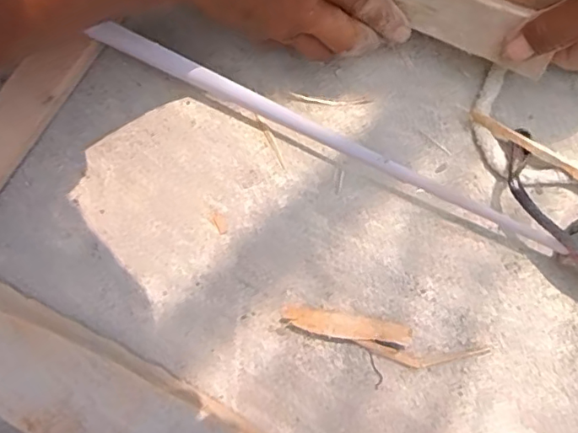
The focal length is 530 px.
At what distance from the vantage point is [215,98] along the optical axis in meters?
0.37

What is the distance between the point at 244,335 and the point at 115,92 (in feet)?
0.62

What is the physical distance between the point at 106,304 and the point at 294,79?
0.629ft

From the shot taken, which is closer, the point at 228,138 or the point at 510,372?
the point at 510,372

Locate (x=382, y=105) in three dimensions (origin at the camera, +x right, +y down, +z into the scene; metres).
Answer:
(0.064, -0.076, 0.361)

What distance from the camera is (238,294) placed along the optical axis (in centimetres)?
33.1

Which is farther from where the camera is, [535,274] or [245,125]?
[245,125]

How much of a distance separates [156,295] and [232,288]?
0.05 meters

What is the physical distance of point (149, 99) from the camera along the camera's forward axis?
37.0cm

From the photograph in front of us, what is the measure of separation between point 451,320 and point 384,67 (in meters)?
0.18

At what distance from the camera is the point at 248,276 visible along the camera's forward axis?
0.33 meters

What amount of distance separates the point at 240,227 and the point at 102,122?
0.401ft

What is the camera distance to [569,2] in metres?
0.27

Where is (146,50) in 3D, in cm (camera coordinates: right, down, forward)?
(-9.3, -11.0, 35.4)

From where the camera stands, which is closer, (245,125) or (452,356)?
(452,356)

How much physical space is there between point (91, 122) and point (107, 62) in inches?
1.83

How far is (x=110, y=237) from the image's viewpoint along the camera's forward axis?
348 mm

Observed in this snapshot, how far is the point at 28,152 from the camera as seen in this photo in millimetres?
364

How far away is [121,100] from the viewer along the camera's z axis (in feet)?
1.22

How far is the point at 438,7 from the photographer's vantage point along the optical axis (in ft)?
1.07

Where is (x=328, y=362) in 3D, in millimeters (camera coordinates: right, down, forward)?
(24, 88, 318)
